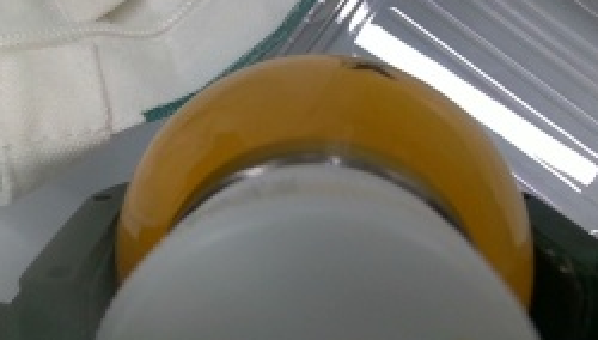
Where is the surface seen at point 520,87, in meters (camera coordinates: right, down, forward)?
(0.086, -0.032, 0.212)

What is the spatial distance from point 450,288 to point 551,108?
0.582 feet

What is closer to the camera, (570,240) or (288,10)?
(570,240)

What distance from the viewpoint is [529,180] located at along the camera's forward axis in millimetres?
213

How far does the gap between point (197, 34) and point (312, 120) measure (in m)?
0.073

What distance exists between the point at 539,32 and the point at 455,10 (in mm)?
33

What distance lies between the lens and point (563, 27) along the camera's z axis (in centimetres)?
21.0

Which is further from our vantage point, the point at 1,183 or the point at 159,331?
the point at 1,183

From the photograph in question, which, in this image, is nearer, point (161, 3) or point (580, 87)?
point (161, 3)

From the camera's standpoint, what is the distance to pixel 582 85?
0.211 m

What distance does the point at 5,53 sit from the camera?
0.118 metres

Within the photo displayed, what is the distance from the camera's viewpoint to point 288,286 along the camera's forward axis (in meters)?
0.058

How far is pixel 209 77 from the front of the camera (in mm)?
132

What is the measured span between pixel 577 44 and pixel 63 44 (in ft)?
0.613

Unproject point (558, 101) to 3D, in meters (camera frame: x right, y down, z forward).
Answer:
(0.101, -0.027, 0.212)

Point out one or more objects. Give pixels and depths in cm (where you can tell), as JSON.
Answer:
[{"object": "clear plastic tray", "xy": [527, 41]}, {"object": "bottle", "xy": [326, 125], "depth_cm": 7.3}]

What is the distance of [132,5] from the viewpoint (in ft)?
0.458

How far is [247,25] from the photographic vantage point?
0.132m
